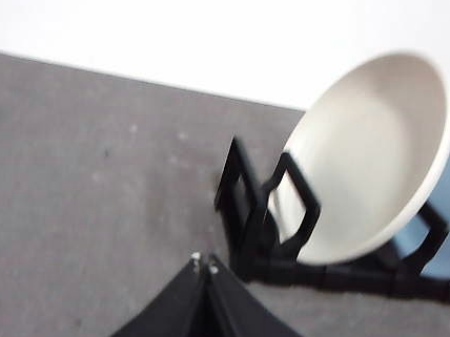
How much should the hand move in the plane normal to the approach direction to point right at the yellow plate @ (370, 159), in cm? You'd move 15 cm to the right and 6 cm down.
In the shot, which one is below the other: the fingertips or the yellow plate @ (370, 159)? In the shot, the fingertips are below the yellow plate @ (370, 159).
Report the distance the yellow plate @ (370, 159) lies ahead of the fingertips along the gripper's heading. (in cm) Roughly 29 cm ahead of the tips.
